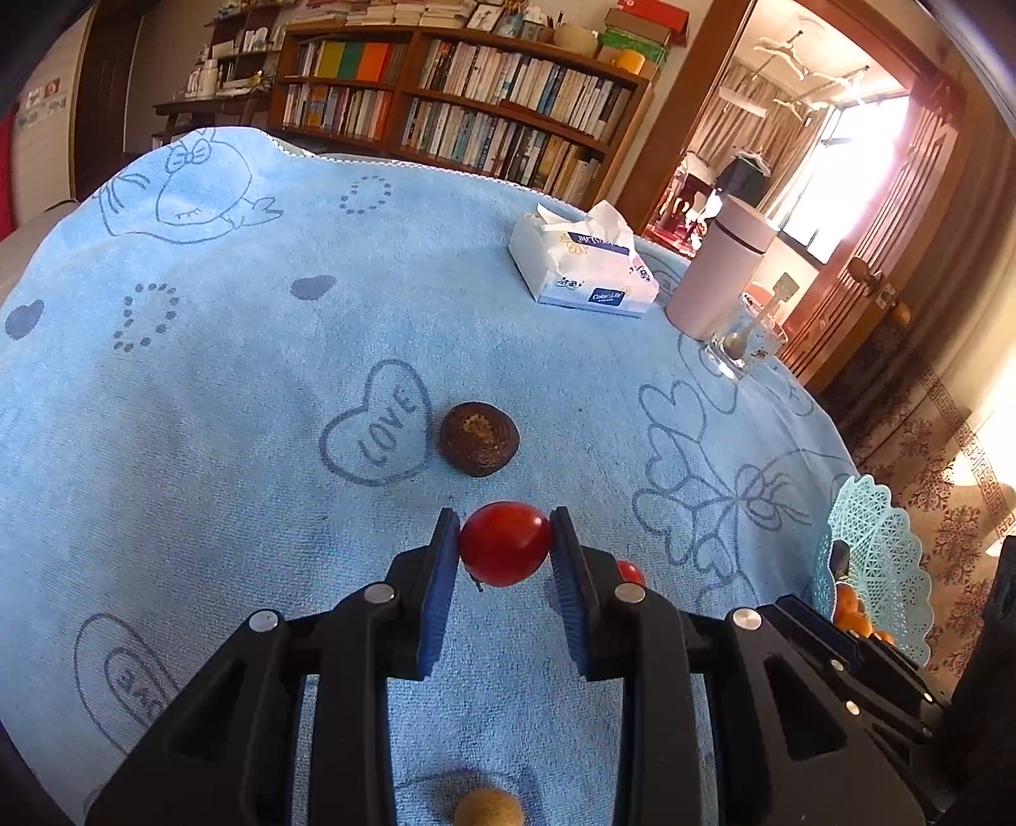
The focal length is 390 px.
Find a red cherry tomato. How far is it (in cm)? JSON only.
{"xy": [504, 551], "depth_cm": 11.4}
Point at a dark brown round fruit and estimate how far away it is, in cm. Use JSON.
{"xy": [479, 436], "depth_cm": 18.7}
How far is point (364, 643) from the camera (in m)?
0.061
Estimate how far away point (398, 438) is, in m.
0.195
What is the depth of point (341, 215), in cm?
30.6
